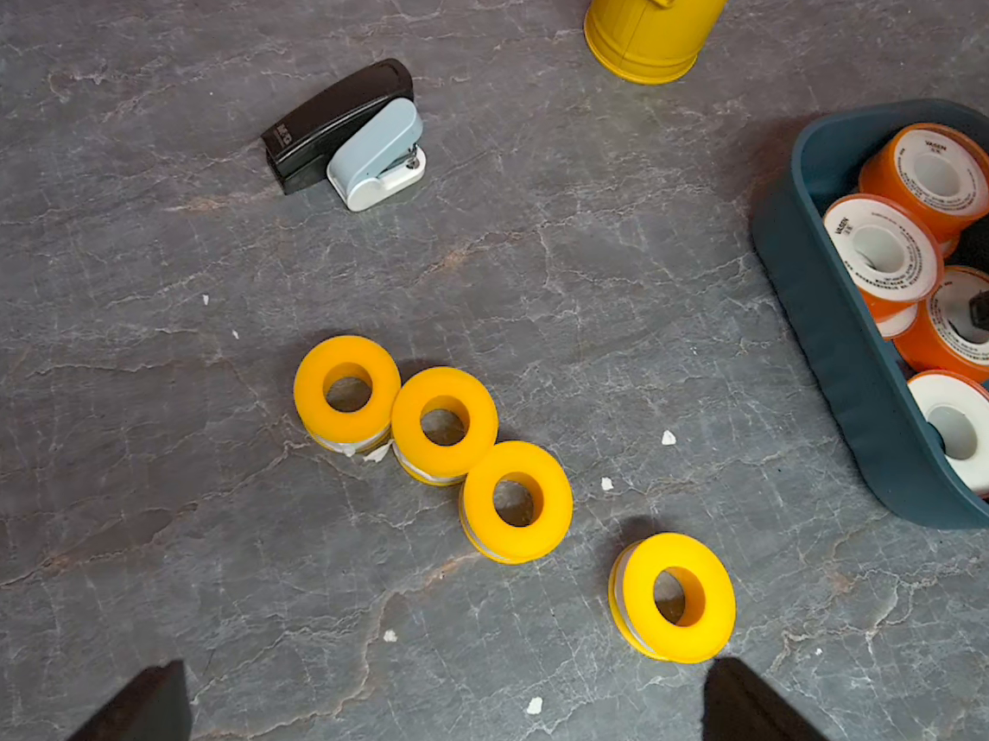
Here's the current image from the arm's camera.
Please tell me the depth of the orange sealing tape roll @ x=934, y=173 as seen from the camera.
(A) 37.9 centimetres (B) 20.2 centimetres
A
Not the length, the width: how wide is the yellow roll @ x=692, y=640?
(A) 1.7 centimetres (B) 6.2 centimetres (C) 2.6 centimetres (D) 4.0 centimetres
B
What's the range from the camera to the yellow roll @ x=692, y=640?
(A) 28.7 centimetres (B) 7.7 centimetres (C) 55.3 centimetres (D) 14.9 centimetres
A
